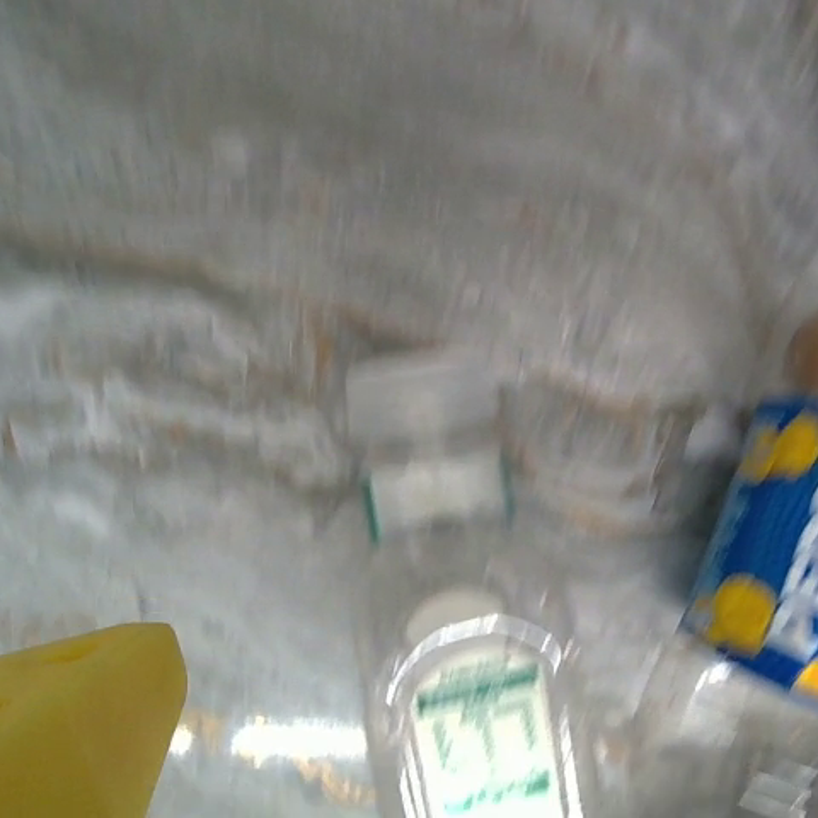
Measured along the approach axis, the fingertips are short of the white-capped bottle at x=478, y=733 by 4.0 cm.
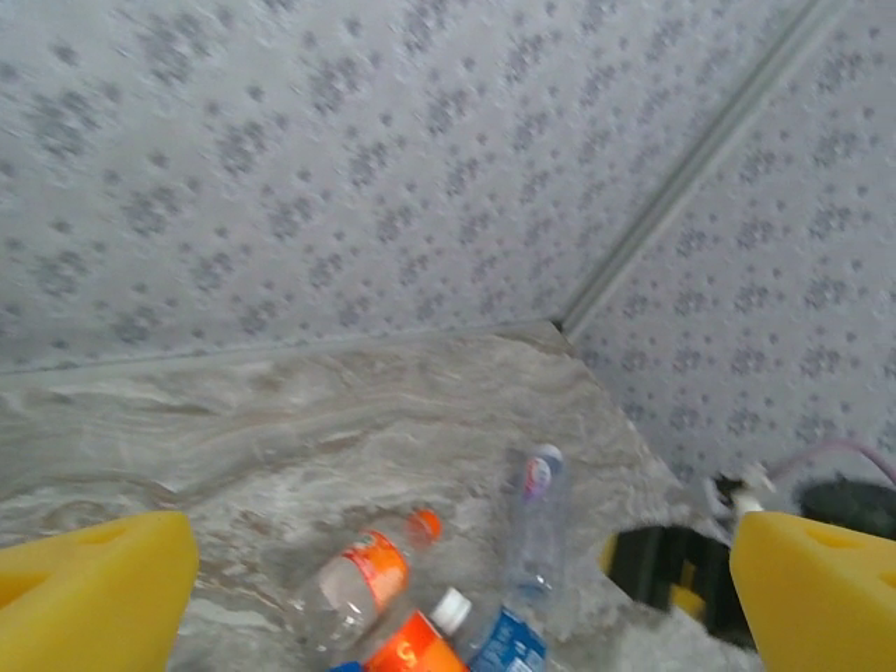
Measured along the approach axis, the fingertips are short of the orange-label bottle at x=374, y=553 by 24.5 cm.
